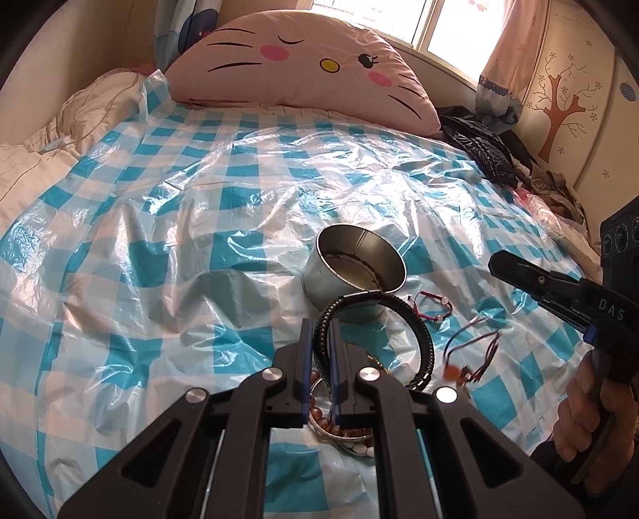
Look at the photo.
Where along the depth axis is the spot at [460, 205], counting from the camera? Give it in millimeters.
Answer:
468 millimeters
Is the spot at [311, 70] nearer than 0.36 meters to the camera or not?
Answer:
No
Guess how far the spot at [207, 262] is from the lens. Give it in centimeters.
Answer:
21.7 centimeters
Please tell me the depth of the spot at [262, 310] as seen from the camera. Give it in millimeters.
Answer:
211 millimeters
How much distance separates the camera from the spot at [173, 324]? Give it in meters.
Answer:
0.187 meters
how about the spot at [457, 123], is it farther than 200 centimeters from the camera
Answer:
No
